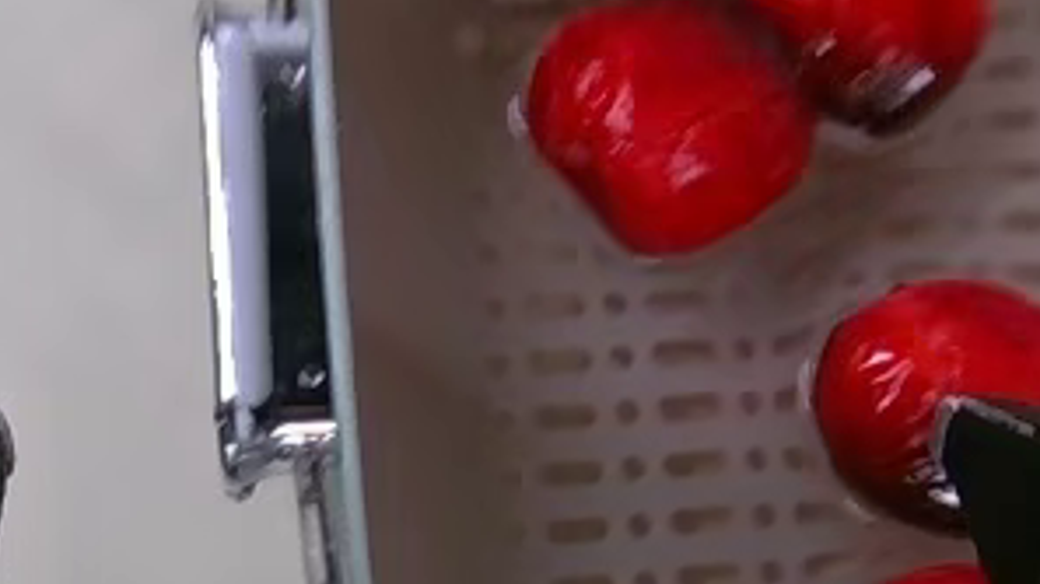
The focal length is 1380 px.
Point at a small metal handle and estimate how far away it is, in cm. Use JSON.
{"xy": [271, 421], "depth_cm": 13.2}
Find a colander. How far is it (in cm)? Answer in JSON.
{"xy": [590, 561], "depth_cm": 18.2}
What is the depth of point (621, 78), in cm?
16.6
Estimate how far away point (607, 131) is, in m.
0.167
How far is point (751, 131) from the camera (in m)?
0.166
